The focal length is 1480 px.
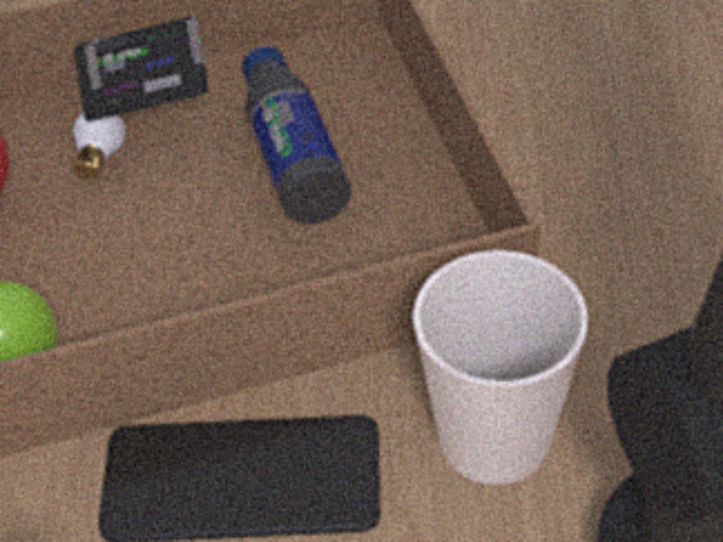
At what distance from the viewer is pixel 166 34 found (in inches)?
38.29

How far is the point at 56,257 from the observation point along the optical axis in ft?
3.094

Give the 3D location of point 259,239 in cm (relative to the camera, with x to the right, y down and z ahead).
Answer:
(-6.4, -2.0, 94.6)

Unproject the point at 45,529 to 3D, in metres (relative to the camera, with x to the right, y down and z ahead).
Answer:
(-0.170, 0.139, 0.818)

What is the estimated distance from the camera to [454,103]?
0.944m

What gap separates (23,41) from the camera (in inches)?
39.74

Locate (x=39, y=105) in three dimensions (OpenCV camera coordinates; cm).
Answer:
(-22.4, -11.5, 103.7)

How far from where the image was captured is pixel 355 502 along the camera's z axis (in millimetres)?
810

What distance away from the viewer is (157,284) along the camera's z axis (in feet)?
3.035

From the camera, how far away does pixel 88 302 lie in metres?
0.918

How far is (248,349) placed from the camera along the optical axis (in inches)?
33.32

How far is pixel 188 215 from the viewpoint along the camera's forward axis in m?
0.963
